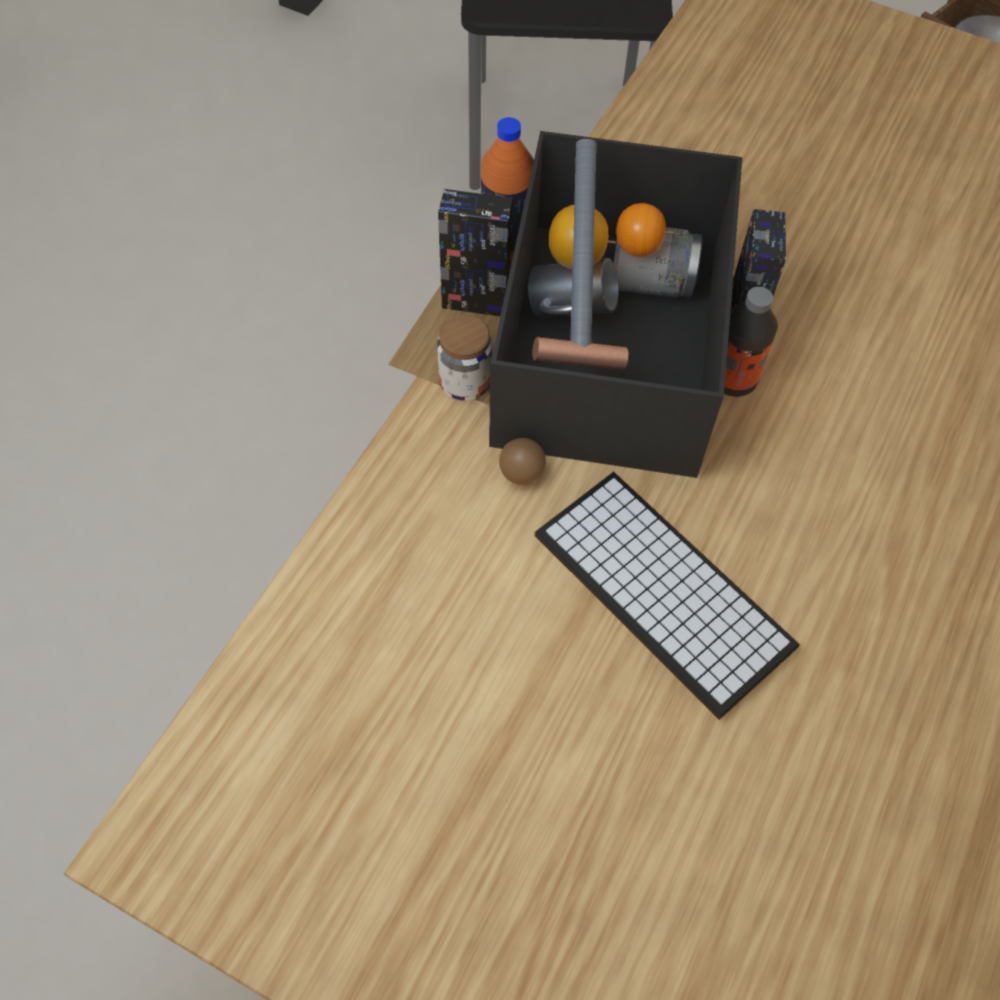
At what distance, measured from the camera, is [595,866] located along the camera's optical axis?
1140mm

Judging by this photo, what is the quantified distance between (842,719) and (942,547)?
263 mm

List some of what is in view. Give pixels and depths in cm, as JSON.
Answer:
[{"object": "bottle", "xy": [749, 342], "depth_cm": 134.7}, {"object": "mug", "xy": [558, 289], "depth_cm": 143.1}]

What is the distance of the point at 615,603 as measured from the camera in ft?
4.183

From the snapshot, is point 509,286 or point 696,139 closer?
point 509,286

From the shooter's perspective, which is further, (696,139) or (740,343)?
(696,139)

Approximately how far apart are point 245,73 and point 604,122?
153.3 centimetres

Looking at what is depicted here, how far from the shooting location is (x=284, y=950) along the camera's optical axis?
1095mm

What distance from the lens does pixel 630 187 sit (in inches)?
58.66

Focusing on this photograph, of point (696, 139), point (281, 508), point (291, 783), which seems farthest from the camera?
point (281, 508)

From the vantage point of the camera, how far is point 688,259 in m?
1.451

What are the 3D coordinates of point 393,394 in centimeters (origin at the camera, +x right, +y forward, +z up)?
(-22.6, 238.1, 22.4)

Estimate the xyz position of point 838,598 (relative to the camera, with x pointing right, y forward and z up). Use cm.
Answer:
(39.2, 129.9, -11.4)

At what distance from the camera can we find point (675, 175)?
1.460m

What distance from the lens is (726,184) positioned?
57.42 inches

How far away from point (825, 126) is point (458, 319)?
72.5 cm

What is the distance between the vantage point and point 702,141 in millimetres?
1680

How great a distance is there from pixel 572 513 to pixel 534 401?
14.2cm
